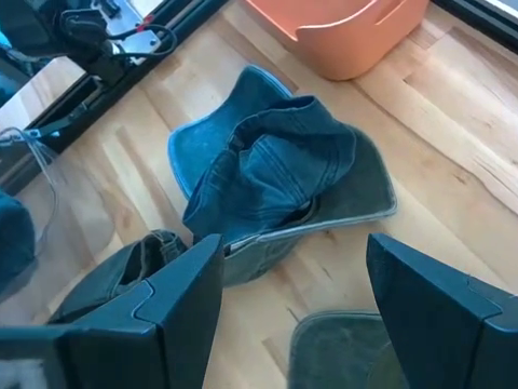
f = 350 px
Tell me how far into the scene the orange bin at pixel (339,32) sits, measured from the camera. Tell me briefly. -> 328 millimetres or so.
Where is the orange bin left-right relative to the gripper fingers, and how far? Answer in a sentence. -> It's 55 millimetres to the right.
